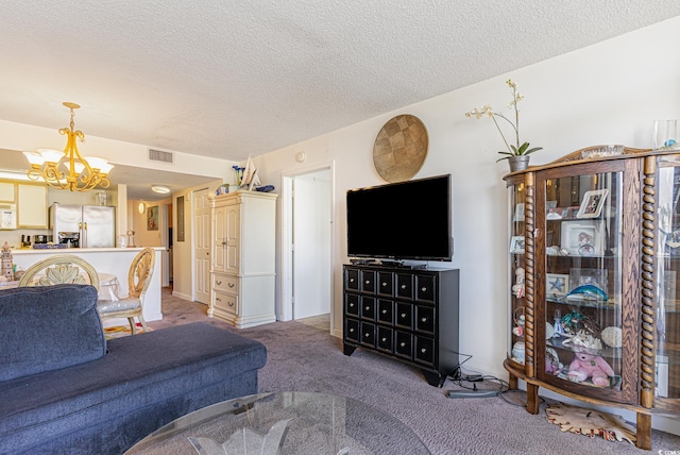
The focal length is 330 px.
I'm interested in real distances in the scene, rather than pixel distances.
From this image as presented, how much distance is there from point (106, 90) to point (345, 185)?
2414mm

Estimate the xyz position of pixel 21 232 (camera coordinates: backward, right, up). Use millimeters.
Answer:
(-6008, -5726, -86)

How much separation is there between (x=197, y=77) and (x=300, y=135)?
1.67 metres

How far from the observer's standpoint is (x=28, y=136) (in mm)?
3756

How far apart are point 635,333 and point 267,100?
317cm

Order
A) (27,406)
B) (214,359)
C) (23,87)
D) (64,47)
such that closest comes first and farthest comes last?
(27,406), (214,359), (64,47), (23,87)

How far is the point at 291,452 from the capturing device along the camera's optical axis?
4.72ft

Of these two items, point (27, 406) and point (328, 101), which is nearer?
point (27, 406)

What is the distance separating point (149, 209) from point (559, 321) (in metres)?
9.30

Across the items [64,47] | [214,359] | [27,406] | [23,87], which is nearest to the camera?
[27,406]

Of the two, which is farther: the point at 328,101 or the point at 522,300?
the point at 328,101

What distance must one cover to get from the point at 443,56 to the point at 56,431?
297 centimetres

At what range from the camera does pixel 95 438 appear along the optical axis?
147 centimetres

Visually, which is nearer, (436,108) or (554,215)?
(554,215)

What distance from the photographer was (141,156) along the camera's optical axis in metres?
4.57

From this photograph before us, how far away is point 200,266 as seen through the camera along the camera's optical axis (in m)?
6.12

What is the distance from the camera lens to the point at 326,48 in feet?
7.42

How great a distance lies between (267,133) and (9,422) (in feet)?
11.2

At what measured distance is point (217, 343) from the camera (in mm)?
2055

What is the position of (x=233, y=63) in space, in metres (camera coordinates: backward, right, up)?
(-2.45, -0.78, 1.20)

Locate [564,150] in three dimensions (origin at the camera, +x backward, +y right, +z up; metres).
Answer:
(-2.37, 1.59, 0.55)

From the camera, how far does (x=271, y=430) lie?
58.4 inches

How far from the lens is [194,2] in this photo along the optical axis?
1.82 meters
